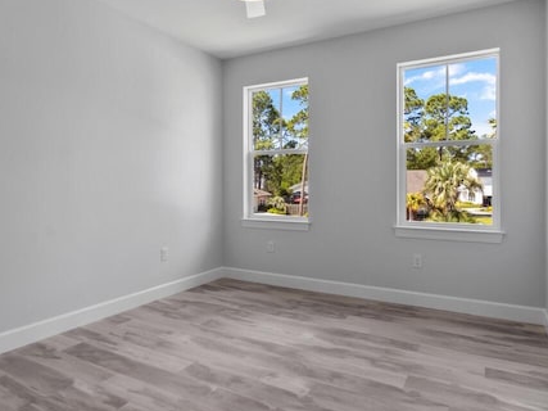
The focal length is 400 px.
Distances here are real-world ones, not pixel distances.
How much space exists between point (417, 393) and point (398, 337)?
819 millimetres

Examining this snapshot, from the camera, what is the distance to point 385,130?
153 inches

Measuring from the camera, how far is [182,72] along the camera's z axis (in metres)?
4.21

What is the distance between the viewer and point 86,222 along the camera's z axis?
326 centimetres

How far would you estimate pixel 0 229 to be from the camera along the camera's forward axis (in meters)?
2.65

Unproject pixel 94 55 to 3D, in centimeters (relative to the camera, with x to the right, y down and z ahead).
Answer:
(-149, -124, 325)

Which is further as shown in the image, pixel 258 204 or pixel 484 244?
pixel 258 204

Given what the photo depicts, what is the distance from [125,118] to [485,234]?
3326mm

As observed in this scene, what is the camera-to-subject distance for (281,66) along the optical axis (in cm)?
441

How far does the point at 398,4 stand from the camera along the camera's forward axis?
11.1 ft

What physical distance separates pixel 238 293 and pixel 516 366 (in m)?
2.49

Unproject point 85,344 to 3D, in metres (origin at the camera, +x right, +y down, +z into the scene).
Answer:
(-1.34, 0.99, 2.83)

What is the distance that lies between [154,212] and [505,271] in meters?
3.20

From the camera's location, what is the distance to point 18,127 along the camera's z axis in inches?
108

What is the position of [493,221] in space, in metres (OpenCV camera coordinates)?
(1.90, 0.14, 3.55)

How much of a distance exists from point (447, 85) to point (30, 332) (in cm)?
399

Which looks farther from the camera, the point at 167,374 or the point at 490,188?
the point at 490,188

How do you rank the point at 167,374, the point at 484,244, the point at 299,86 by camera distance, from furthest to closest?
the point at 299,86
the point at 484,244
the point at 167,374

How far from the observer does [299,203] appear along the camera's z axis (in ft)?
14.7

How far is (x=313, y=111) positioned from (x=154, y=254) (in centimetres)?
220

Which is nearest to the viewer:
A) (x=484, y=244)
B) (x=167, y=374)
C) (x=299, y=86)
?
(x=167, y=374)

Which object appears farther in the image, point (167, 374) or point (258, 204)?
point (258, 204)

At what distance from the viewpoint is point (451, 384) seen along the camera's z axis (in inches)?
90.5
